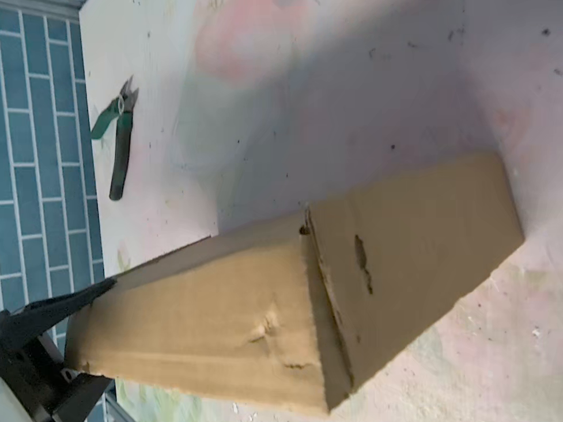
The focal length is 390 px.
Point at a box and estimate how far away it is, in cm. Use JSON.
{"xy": [271, 315], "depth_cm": 12.0}
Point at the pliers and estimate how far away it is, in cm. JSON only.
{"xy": [121, 109], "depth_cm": 58.4}
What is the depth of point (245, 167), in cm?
39.3
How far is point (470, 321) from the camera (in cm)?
24.0
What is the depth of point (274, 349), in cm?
11.8
